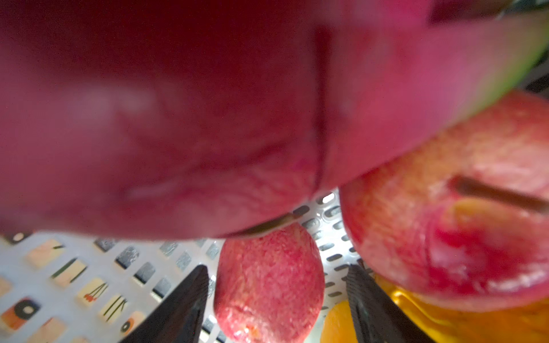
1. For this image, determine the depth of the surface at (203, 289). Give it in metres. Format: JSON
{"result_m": 0.092}
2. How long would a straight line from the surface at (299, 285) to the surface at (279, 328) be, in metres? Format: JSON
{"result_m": 0.016}
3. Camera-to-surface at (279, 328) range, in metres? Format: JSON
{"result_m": 0.074}
